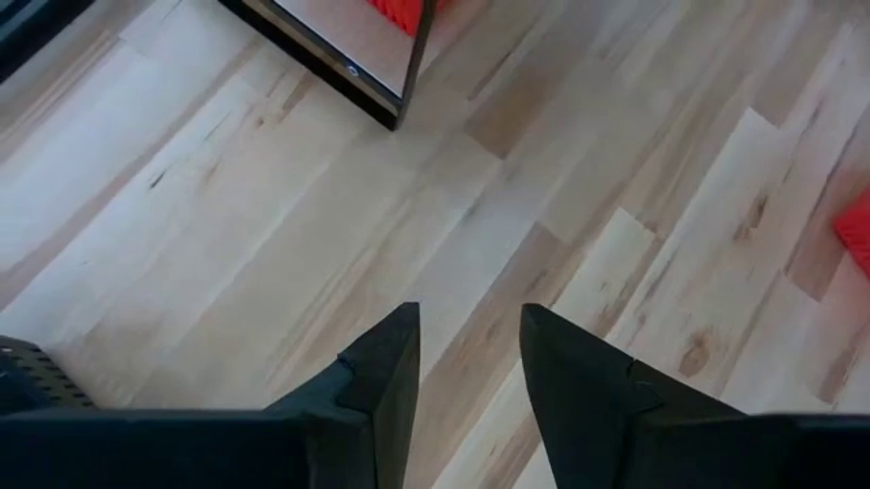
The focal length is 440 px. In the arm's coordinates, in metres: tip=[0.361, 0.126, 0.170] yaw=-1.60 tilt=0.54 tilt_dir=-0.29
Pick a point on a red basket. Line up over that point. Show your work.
Red basket: pixel (850, 237)
Spot straight below the gripper: (411, 326)
Error right in the image ≈ 0.348 m
Error up in the image ≈ 0.070 m
Image right, in the arm's axes = (cos(yaw), sin(yaw)) = (cos(-1.60), sin(-1.60)) = (-0.029, -1.000)
Image up, in the arm's axes = (-sin(yaw), cos(yaw)) = (1.000, -0.029)
Move = error right × image right + error up × image up = 0.348 × (-0.029, -1.000) + 0.070 × (1.000, -0.029) = (0.060, -0.350) m
New position = tip + move = (0.361, 0.126) + (0.060, -0.350) = (0.421, -0.224) m
Length of the move = √(0.060² + (-0.350)²) = 0.355 m
Lined up before moving (within 0.02 m)? 0.355 ≥ 0.02, so no
